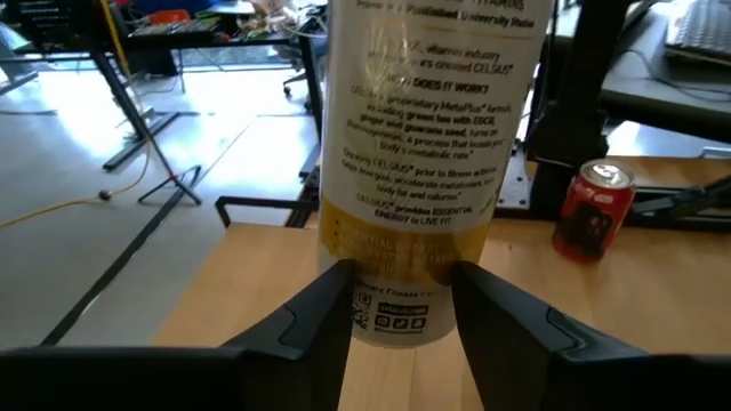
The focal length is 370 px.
forward fingertip travel left to the can at pixel (600, 194) = 28.2 cm
three-part gripper move to the white canned beverage at pixel (435, 57) = 0.5 cm right / 5.9 cm up / 0.9 cm back
the can at pixel (600, 194) lateral side vs the fingertips = right
